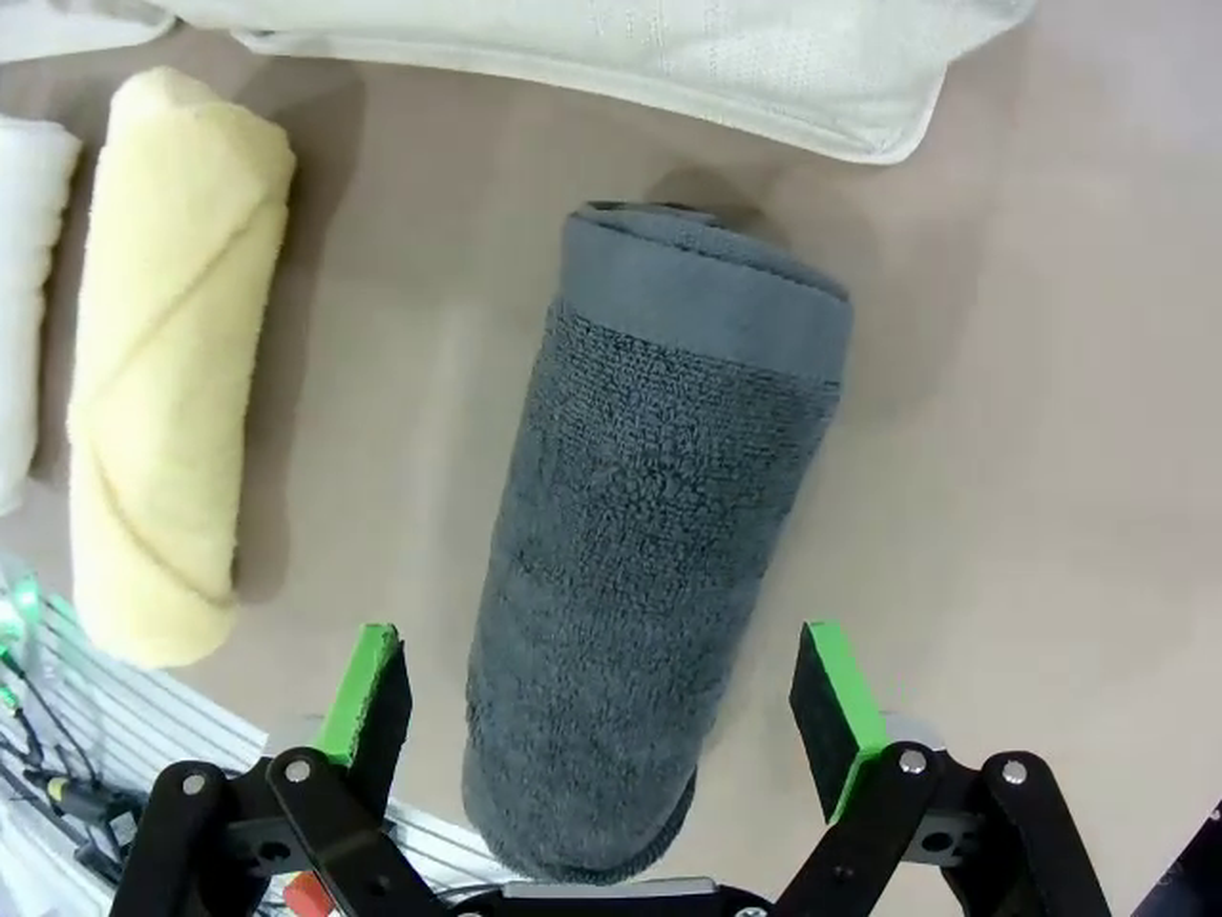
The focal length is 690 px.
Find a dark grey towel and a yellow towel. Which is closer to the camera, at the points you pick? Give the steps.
Dark grey towel: at (684, 386), depth ≈ 14.7 cm
Yellow towel: at (188, 211), depth ≈ 18.1 cm
Compare the depths: 14.7 < 18.1
Answer: dark grey towel
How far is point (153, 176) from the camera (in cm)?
17.3
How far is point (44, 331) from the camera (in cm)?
27.5
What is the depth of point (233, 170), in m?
0.19
